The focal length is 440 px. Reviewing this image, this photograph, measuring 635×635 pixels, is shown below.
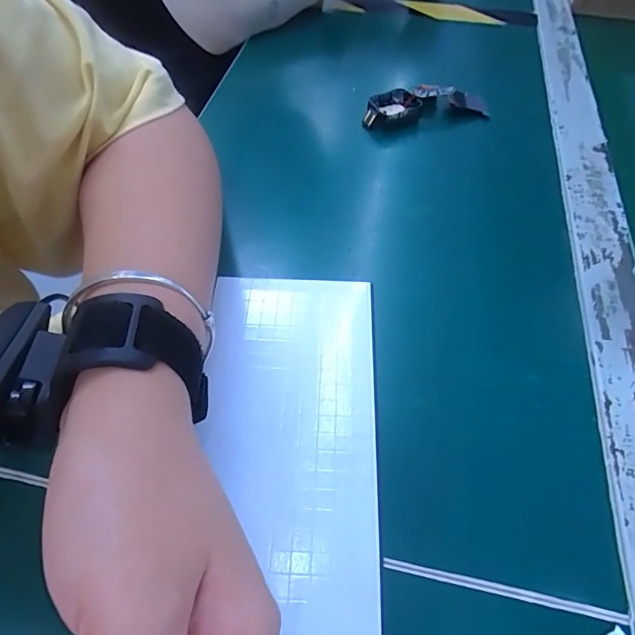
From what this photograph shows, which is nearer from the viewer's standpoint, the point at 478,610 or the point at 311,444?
the point at 478,610

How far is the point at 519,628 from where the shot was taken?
18.0 centimetres

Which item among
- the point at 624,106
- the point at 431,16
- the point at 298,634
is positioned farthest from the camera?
the point at 624,106

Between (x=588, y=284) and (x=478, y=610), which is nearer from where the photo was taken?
(x=478, y=610)

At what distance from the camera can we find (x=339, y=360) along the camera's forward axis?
24.5 centimetres

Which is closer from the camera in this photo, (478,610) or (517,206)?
(478,610)

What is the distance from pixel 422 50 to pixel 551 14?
0.460 feet

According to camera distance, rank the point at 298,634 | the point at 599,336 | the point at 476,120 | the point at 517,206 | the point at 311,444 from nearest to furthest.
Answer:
the point at 298,634, the point at 311,444, the point at 599,336, the point at 476,120, the point at 517,206

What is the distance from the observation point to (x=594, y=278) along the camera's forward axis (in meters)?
0.28

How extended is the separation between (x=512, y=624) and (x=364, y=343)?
14.2 centimetres

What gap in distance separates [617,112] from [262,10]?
564 millimetres

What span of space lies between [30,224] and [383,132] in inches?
10.95

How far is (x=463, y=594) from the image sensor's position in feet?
0.61

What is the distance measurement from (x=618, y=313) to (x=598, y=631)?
17.2cm

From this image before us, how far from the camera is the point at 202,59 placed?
47.8 centimetres

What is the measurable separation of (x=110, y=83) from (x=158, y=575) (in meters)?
0.22

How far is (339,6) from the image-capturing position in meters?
0.50

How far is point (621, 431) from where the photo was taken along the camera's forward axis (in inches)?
8.86

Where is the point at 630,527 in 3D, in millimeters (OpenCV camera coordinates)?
(141, 95, 200)

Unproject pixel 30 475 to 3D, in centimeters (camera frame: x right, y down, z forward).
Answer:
(-13.7, 7.5, 21.1)

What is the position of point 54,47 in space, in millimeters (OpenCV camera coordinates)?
(-117, -120, 197)

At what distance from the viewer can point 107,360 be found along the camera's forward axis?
0.478 feet

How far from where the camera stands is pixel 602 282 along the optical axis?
28.0 centimetres
